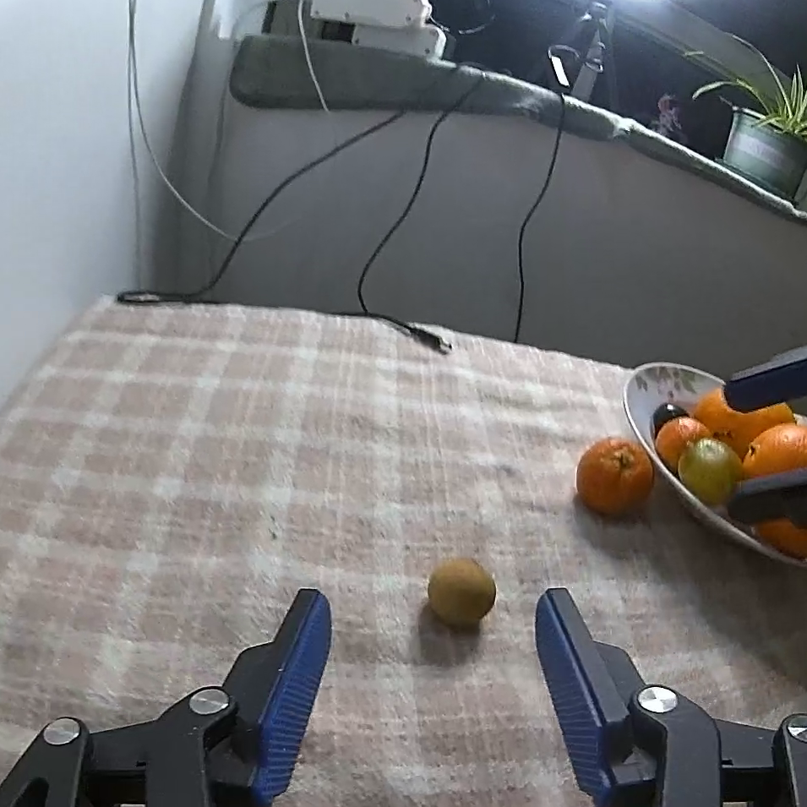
<question>Distance of the white floral bowl at (642, 395) relative to the pink-and-white checked cloth at (190, 498)?
Options: 10.4 inches | 5.4 inches</question>
<answer>10.4 inches</answer>
<question>The small brown kiwi-like fruit at (461, 591) — how wide is it in reality?
Options: 1.0 inches | 0.3 inches | 0.6 inches</question>
<answer>1.0 inches</answer>
<question>Of the pink-and-white checked cloth and the mandarin, which has the smaller depth?
Options: the mandarin | the pink-and-white checked cloth</question>
<answer>the pink-and-white checked cloth</answer>
<question>between the green-yellow fruit at (707, 467) and the white floral bowl which is further from camera
Options: the green-yellow fruit | the white floral bowl</question>
<answer>the white floral bowl</answer>
<question>what is distance of the small brown kiwi-like fruit at (461, 591) to the camera
Options: 4.2 inches | 2.5 inches | 7.2 inches</question>
<answer>7.2 inches</answer>
